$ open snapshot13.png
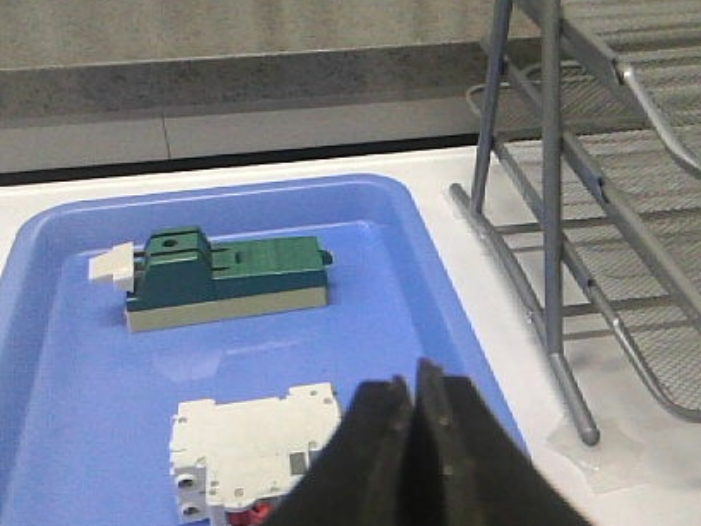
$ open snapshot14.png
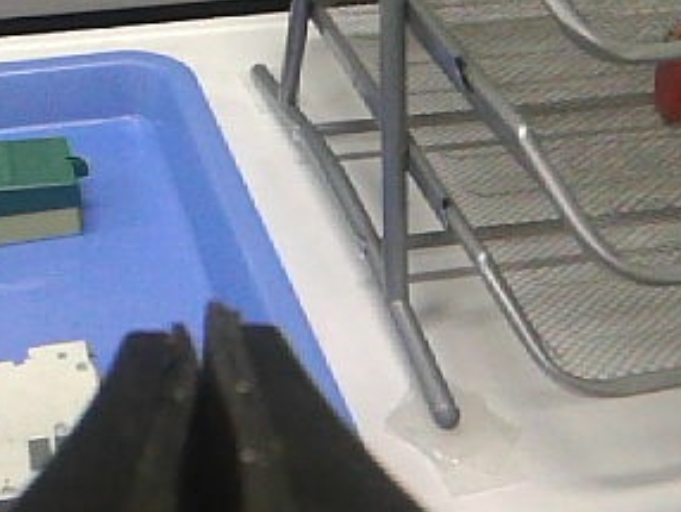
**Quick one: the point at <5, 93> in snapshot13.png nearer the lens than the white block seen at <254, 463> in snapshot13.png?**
Nope

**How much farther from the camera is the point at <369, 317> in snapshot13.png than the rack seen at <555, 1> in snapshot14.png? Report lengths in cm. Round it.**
17 cm

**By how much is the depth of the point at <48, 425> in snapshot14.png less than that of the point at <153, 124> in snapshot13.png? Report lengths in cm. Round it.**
31 cm

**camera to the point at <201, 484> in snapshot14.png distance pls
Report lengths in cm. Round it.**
~10 cm

